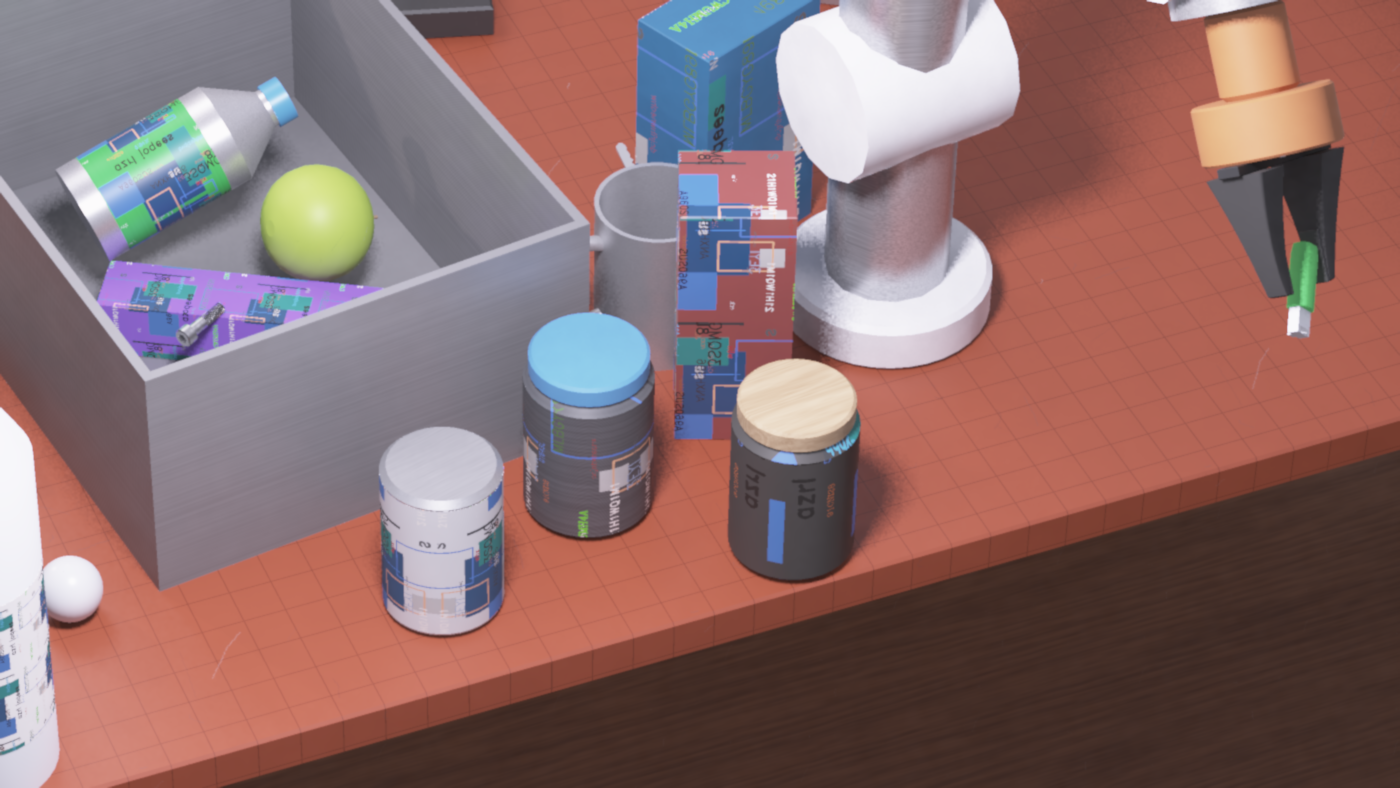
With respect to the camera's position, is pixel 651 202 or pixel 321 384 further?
pixel 651 202

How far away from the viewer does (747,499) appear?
300.3cm

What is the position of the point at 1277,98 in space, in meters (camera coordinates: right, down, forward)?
(0.319, -0.163, 2.737)

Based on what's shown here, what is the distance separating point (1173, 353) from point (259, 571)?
2.020 ft

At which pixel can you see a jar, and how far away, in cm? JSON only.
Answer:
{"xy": [588, 425], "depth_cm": 299.4}

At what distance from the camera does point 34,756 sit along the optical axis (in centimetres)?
287.5

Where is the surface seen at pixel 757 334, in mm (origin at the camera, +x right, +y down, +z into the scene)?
(36, -37, 3077)

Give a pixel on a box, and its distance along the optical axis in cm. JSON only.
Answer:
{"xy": [730, 279], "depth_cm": 304.7}

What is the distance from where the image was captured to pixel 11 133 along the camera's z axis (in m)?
3.271

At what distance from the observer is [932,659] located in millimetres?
4215

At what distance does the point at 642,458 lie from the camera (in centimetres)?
303.6

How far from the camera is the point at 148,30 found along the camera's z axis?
3281 mm

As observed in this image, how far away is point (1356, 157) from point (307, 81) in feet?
2.337

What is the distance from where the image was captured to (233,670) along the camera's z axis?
2.969m

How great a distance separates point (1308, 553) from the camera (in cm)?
432.4

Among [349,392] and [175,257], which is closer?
[349,392]

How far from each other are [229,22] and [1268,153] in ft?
2.817

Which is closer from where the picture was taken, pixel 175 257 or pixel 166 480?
pixel 166 480

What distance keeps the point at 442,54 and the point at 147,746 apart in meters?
0.690
